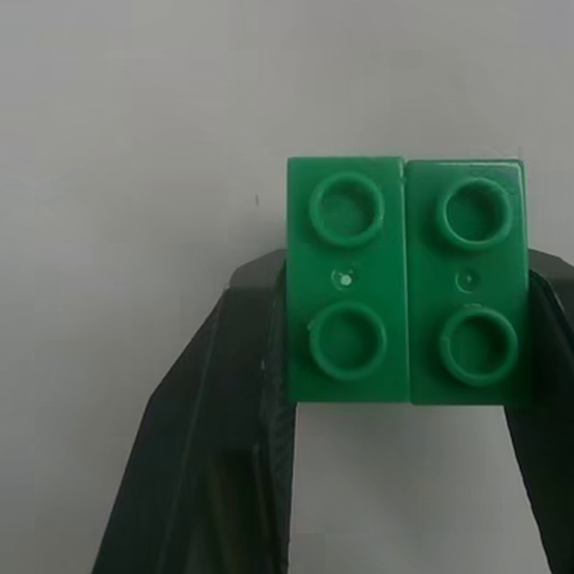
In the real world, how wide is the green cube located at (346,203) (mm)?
Approximately 16mm.
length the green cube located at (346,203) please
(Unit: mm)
Approximately 33mm.
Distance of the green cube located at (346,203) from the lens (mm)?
Approximately 82mm.
